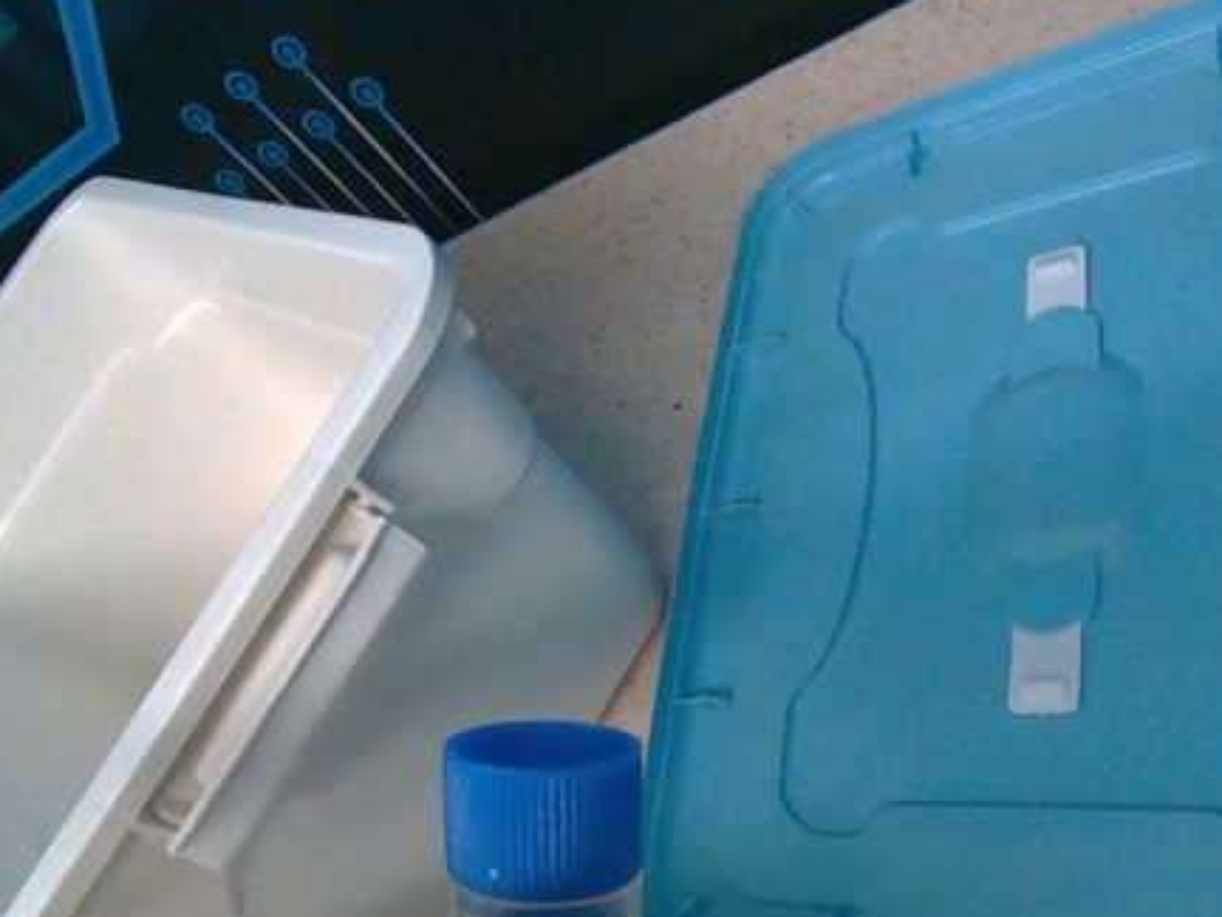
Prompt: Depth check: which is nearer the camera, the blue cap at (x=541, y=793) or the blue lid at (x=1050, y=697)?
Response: blue cap

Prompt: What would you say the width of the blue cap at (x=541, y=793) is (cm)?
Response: 1.5

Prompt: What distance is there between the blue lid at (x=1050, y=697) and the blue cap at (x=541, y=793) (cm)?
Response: 26.6

